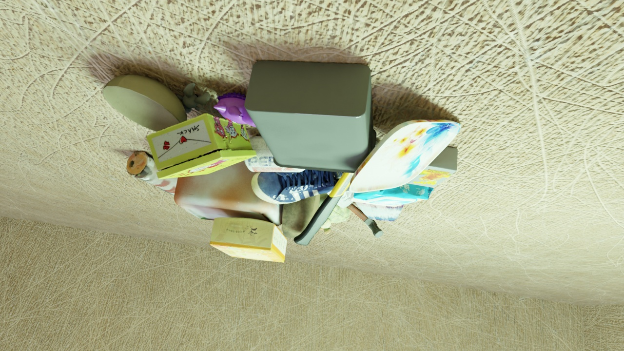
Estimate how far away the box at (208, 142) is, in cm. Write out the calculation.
Opposite edges: (155, 163), (246, 129)
Real size ≈ 18.2 cm
Size in pixels = √((246 - 155)² + (163 - 129)²) = 97 px
Focal length ≈ 450 px
Distance from the camera = focal length × real size / size in pixels = 450 × 18.2 / 97 = 84.4 cm
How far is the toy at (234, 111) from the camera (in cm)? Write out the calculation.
Opposite edges: (214, 107), (254, 123)
Real size ≈ 7.7 cm
Size in pixels = √((254 - 214)² + (123 - 107)²) = 43 px
Distance from the camera = focal length × real size / size in pixels = 450 × 7.7 / 43 = 80.6 cm
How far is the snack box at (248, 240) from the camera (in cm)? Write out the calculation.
Opposite edges: (210, 234), (286, 243)
Real size ≈ 18.6 cm
Size in pixels = √((286 - 210)² + (243 - 234)²) = 77 px
Distance from the camera = focal length × real size / size in pixels = 450 × 18.6 / 77 = 108.7 cm
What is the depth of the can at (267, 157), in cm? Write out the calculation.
Opposite edges: (251, 137), (298, 172)
Real size ≈ 12.6 cm
Size in pixels = √((298 - 251)² + (172 - 137)²) = 59 px
Distance from the camera = focal length × real size / size in pixels = 450 × 12.6 / 59 = 96.1 cm
